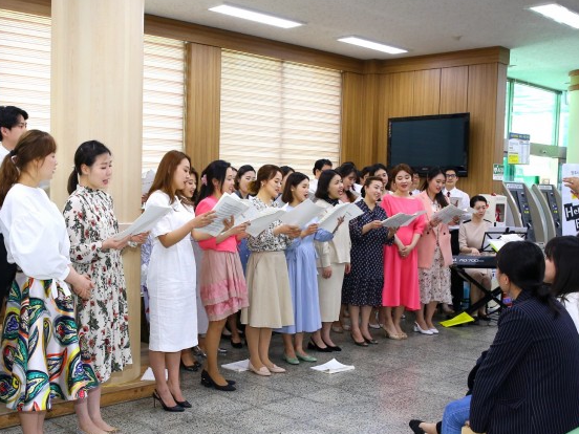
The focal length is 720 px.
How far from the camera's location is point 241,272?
511 centimetres

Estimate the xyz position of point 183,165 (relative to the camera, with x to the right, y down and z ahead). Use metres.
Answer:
(-0.65, -0.32, 4.36)

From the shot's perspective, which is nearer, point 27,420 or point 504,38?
point 27,420

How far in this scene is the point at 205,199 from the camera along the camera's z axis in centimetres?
496

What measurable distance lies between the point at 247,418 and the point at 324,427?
471mm

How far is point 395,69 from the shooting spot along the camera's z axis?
1128 cm

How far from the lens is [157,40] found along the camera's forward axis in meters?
8.40

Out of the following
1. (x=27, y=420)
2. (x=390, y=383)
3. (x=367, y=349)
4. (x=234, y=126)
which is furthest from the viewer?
(x=234, y=126)

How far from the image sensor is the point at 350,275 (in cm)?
658

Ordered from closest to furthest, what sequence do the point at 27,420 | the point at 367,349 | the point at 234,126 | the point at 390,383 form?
the point at 27,420 < the point at 390,383 < the point at 367,349 < the point at 234,126

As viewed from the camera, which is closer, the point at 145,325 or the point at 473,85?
the point at 145,325

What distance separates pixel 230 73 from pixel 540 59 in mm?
4913

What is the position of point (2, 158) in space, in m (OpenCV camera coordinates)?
(-1.49, -0.31, 3.61)

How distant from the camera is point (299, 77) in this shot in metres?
10.4

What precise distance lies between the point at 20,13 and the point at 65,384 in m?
4.94

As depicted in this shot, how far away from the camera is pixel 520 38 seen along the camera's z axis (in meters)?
9.81

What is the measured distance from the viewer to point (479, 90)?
10.5 metres

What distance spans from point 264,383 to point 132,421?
123cm

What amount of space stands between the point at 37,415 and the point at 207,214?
1507 mm

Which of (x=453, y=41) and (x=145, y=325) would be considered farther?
(x=453, y=41)

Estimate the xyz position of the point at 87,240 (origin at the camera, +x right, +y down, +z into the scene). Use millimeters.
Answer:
(-1062, 123, 3682)

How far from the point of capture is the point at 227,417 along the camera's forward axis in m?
4.31

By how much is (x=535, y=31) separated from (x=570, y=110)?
341cm
